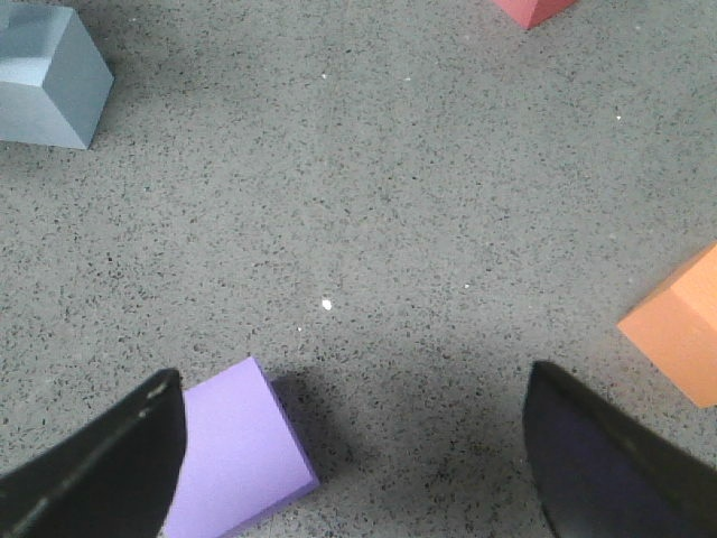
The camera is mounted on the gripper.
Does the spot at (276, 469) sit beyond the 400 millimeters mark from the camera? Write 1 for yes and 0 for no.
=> 0
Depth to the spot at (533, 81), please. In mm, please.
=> 389 millimeters.
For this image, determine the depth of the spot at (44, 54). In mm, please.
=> 314 millimeters.
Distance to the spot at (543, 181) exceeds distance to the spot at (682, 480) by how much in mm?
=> 283 millimeters.
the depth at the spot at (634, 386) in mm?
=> 305 millimeters.
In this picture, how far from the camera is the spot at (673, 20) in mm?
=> 414 millimeters.
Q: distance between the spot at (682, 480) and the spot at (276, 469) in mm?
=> 183 millimeters.
